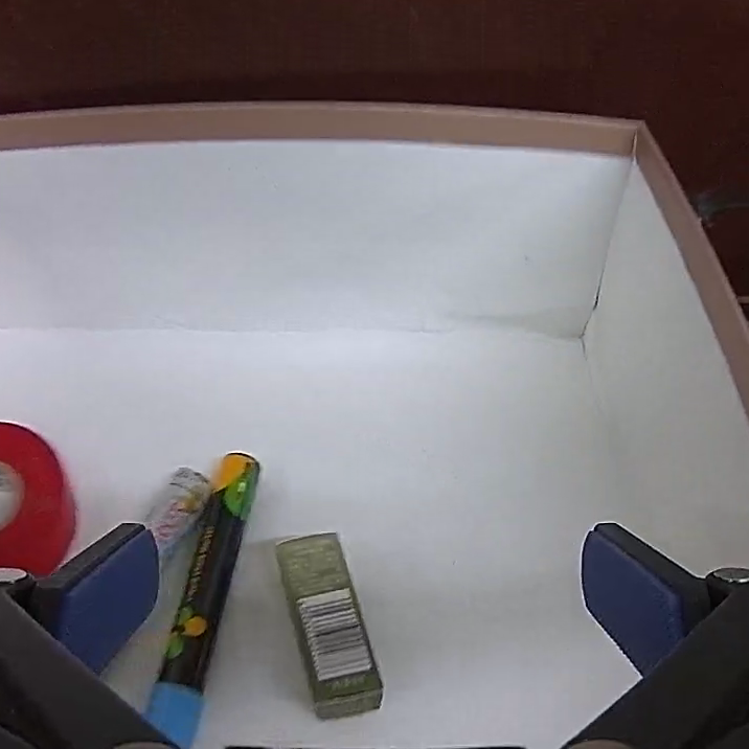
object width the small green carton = 2.2 cm
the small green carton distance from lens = 25.3 cm
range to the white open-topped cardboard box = 36.5 cm
